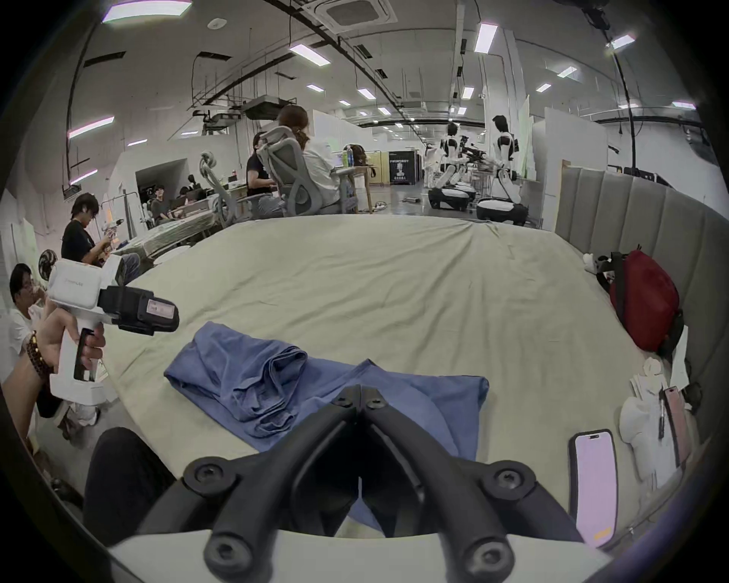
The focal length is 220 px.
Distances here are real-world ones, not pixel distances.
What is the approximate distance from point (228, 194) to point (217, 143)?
6276 mm

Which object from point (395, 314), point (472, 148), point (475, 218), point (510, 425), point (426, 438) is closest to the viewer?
point (426, 438)

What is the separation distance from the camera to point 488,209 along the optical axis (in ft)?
7.88

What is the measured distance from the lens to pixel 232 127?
508.8 centimetres

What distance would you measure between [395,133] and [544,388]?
8171mm

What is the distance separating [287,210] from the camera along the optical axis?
144.3 cm

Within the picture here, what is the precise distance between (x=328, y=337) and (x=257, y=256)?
508 mm

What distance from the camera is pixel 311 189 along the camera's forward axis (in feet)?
4.43

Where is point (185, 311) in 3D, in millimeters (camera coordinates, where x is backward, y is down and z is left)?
(-413, 48, 442)

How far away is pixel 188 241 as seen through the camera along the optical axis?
1.64 m

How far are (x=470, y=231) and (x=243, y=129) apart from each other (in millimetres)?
8355

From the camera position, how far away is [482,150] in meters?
2.10

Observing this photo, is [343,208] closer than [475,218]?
Yes

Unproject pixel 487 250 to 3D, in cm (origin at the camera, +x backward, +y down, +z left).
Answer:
(-59.7, -12.9, -38.3)

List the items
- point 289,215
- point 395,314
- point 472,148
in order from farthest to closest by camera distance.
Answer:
point 472,148 → point 289,215 → point 395,314

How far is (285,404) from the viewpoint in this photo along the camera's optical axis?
0.21m

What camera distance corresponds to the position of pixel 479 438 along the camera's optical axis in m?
0.17

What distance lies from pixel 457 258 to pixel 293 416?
532 mm

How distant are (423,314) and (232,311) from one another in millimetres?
384

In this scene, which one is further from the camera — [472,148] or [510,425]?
[472,148]

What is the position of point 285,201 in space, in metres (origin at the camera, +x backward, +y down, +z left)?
(-1.431, -0.662, 0.579)

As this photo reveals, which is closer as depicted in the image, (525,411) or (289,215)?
(525,411)

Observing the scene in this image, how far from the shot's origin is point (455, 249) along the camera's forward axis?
2.003 ft
